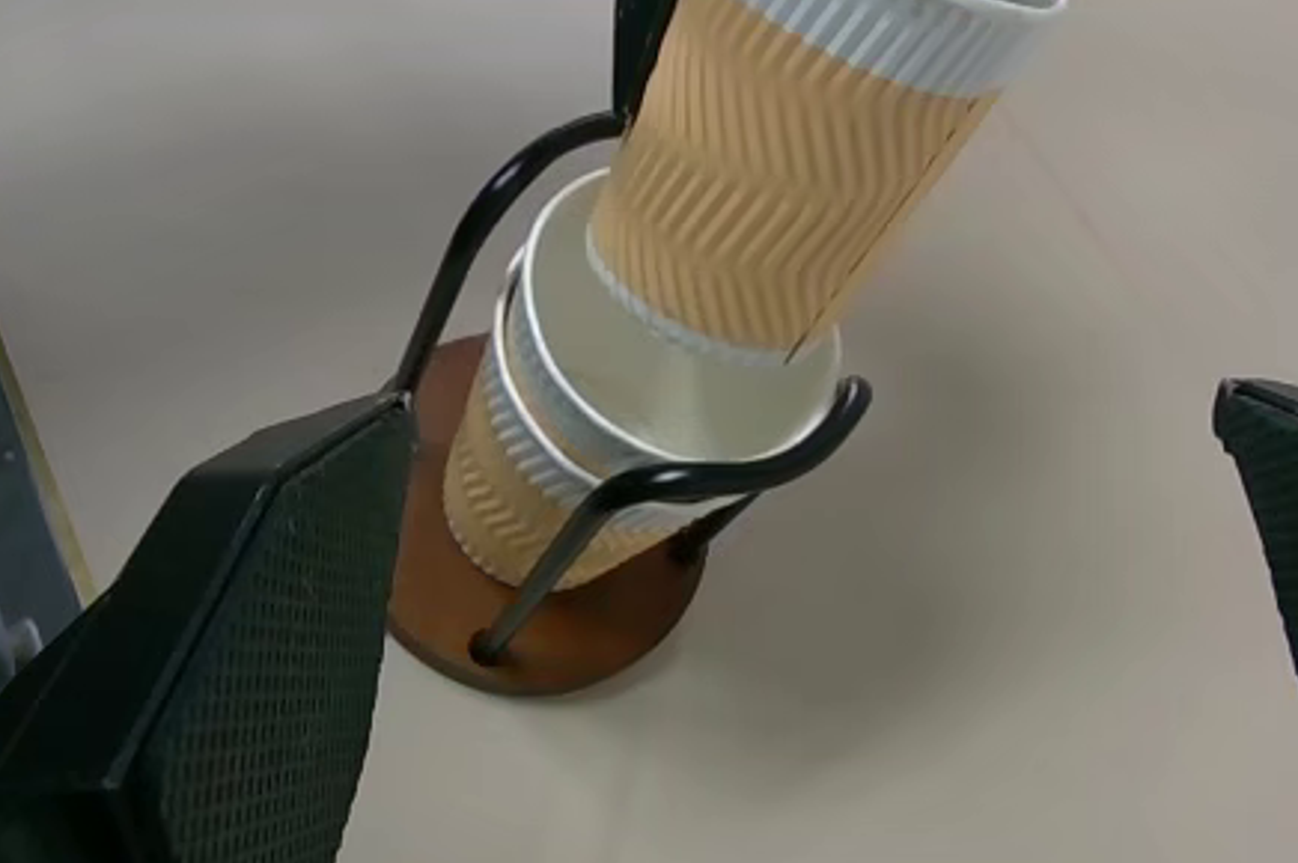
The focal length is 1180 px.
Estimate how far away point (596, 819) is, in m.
0.295
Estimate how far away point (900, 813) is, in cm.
32.7
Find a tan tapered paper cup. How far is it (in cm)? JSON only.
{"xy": [846, 34], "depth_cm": 18.2}
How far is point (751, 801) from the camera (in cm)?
31.3
